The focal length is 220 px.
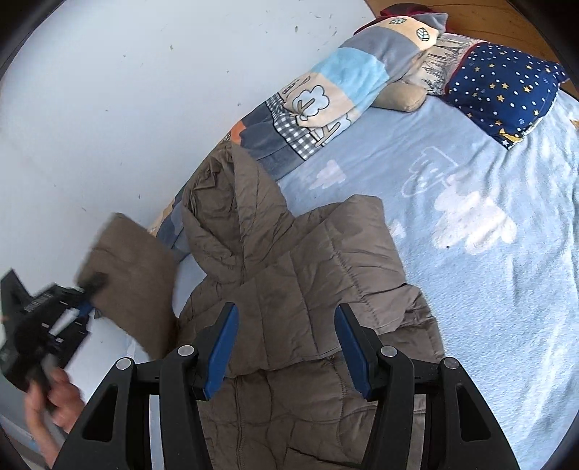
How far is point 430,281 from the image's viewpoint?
0.214 meters

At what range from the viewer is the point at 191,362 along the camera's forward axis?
68 mm

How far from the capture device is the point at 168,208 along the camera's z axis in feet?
3.190

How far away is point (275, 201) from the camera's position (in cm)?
40.1

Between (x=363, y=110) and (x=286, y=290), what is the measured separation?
0.480 metres

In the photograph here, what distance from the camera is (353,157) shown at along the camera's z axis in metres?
0.435

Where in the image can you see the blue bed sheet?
(489, 288)

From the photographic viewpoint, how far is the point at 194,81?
2.180 feet

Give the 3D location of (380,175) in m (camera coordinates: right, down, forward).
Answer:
(0.170, -0.130, 0.355)

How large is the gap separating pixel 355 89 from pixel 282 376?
551mm

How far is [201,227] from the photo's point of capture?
18.39 inches

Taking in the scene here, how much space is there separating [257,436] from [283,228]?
34.1 centimetres

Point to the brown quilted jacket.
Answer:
(289, 288)

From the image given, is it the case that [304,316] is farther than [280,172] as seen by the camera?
No

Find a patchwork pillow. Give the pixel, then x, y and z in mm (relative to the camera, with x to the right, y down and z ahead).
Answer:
[325,101], at (91, -326, 411)

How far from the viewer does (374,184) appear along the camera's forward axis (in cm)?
35.3

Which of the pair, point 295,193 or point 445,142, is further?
point 295,193

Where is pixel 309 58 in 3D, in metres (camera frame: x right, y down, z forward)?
(0.103, -0.789, 0.666)

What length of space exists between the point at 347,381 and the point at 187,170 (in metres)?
1.066

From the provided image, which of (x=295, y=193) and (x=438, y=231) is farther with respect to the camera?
(x=295, y=193)
